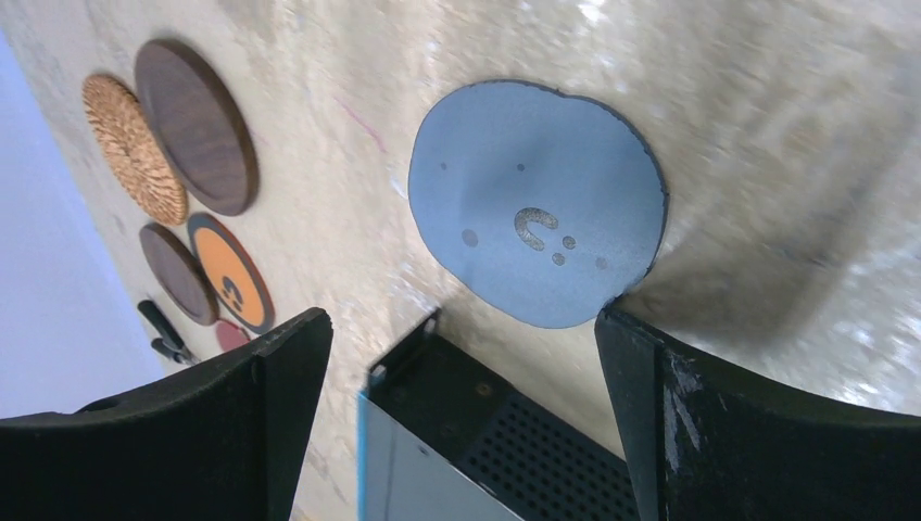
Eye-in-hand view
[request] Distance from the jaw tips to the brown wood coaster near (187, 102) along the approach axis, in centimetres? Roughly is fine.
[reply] 12
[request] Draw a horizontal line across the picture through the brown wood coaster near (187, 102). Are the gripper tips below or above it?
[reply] below
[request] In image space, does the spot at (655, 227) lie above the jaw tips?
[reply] yes
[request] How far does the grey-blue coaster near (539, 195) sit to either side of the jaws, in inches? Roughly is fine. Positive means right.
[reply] 1
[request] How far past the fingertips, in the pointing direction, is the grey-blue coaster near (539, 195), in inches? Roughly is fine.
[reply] 1
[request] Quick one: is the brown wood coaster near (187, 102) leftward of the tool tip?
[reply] yes
